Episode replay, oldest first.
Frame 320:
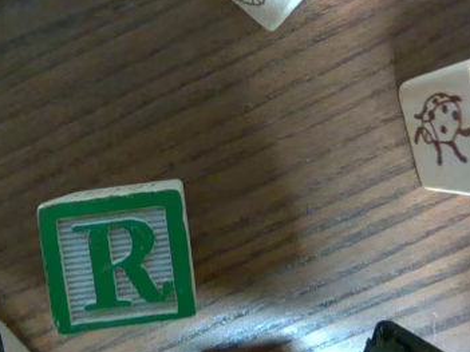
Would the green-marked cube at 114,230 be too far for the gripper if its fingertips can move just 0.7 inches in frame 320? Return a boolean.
True
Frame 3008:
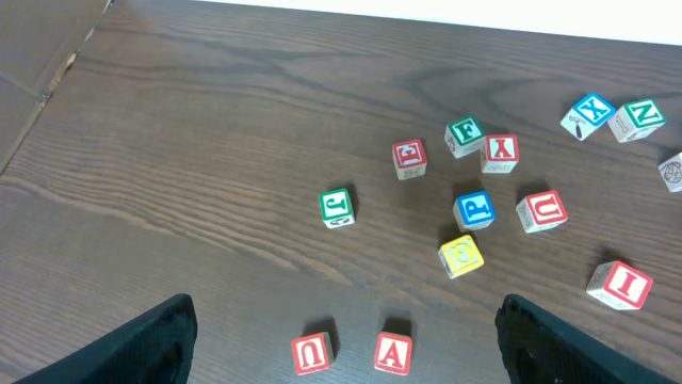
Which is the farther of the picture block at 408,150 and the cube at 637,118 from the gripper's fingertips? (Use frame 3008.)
The cube.
